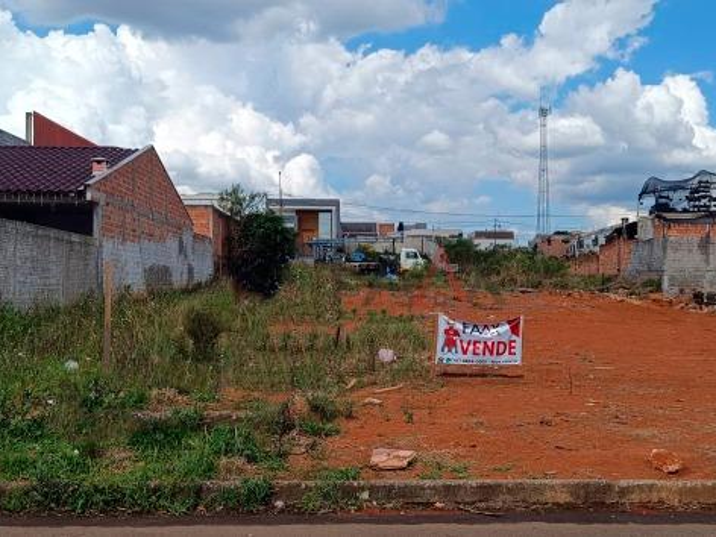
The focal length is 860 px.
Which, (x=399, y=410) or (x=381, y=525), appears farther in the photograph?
(x=399, y=410)

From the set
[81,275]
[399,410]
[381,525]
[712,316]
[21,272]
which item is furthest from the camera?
[712,316]

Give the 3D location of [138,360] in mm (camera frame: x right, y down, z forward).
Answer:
(-2720, 1145, 10971)

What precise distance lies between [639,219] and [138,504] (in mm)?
41811

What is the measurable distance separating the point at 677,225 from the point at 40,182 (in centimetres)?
2924

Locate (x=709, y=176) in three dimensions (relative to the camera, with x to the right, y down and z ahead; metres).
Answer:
(18.71, -4.90, 44.72)

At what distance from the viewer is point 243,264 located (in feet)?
104

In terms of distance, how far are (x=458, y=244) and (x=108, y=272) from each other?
5680cm

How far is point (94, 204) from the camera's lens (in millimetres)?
20310

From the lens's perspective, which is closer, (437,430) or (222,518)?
(222,518)

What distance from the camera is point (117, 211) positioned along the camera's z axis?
22206 mm

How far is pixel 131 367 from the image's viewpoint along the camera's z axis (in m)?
10.6

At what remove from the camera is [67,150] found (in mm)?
23952

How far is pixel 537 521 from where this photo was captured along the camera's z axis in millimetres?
5797

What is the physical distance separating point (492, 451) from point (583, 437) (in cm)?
106

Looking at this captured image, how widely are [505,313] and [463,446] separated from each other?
1960 cm

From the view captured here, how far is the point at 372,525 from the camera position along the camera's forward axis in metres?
5.71

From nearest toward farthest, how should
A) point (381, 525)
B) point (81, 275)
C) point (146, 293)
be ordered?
point (381, 525)
point (81, 275)
point (146, 293)

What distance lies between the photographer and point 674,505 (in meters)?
6.09

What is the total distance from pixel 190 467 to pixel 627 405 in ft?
17.3

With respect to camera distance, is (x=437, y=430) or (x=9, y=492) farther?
(x=437, y=430)

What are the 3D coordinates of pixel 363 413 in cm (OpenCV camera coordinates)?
(6, 152, 906)

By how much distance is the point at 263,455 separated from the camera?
276 inches
